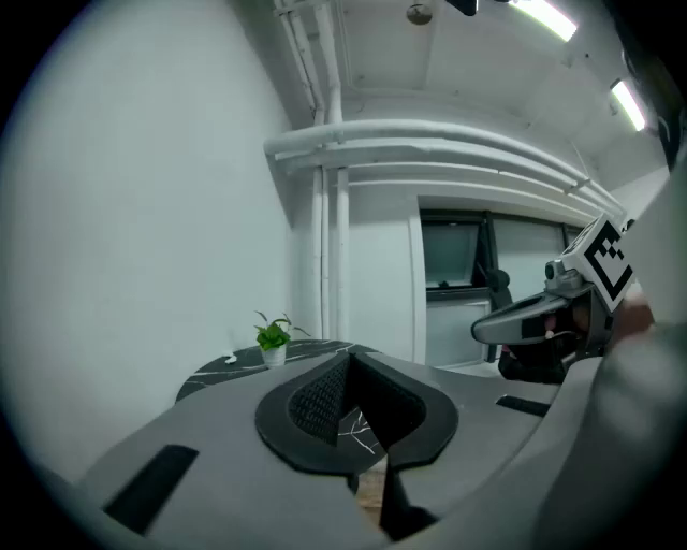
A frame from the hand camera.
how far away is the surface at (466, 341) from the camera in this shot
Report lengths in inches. 56.9
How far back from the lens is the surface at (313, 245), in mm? 1138
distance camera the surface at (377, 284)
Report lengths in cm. 126.9
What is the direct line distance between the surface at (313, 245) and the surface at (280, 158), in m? 0.761
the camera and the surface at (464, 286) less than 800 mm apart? No
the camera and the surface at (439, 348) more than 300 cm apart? No
